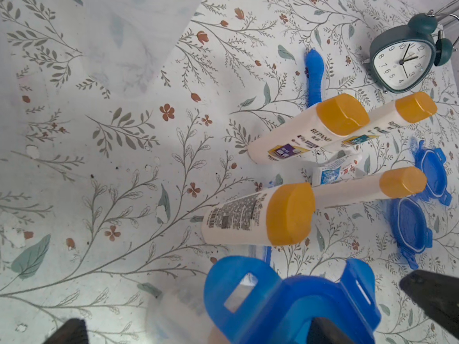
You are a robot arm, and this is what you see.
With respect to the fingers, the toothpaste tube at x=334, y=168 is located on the right.
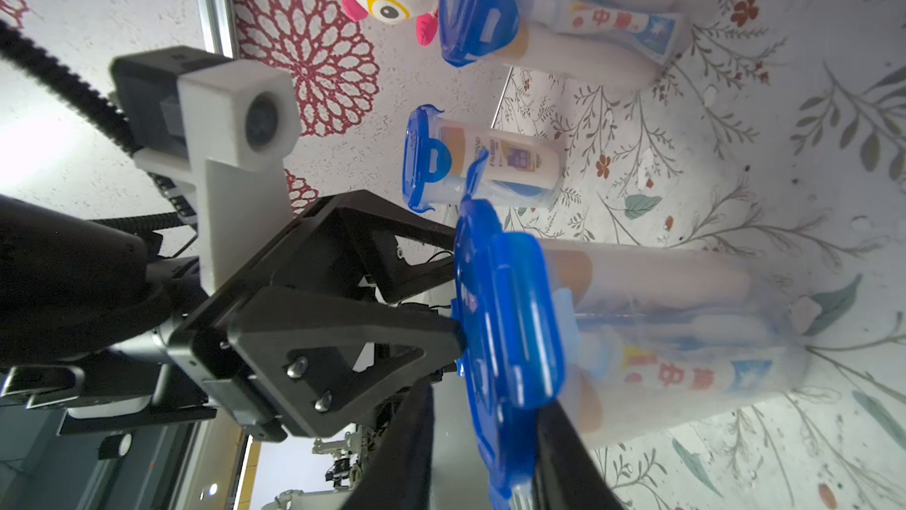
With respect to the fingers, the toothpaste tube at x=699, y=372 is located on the right.
